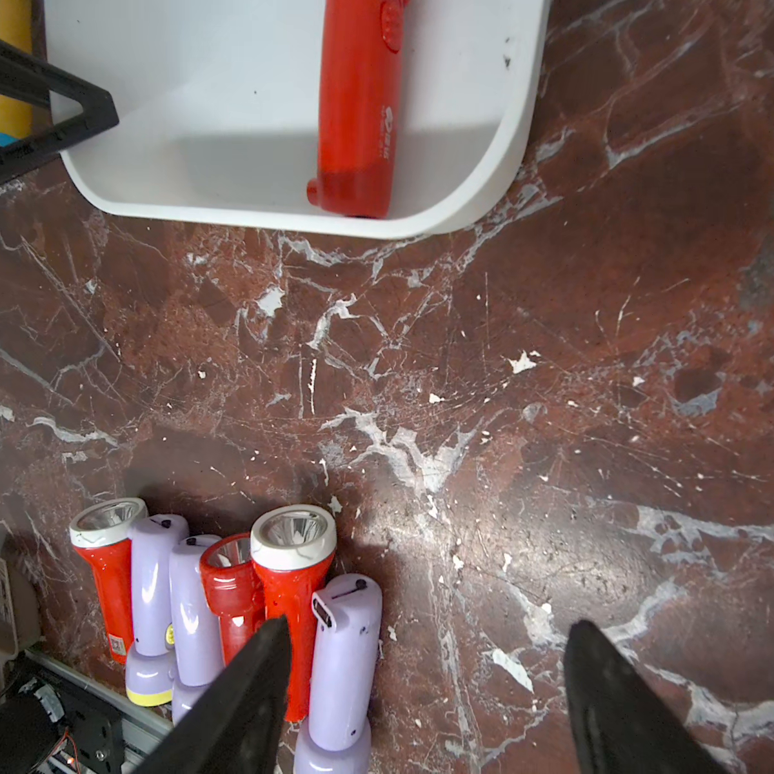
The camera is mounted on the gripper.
[request] Question for the scene: gripper goes 0.24 m ahead in its facing direction — is the outermost red flashlight located at 100,525 still beyond it?
1. No 2. Yes
[reply] 1
[request] Question for the scene: gripper goes 0.2 m ahead in its facing direction — is the lilac flashlight located at 332,745 still beyond it?
1. Yes 2. No
[reply] 2
[request] Can you confirm the outermost red flashlight located at 100,525 lies to the right of the end effector?
1. Yes 2. No
[reply] 2
[request] need the TCP aimed at the lilac flashlight located at 332,745, camera frame up or down?
1. up 2. down
[reply] 2
[request] Gripper needs to go left or right to reach the lilac flashlight located at 332,745?
1. left 2. right
[reply] 1
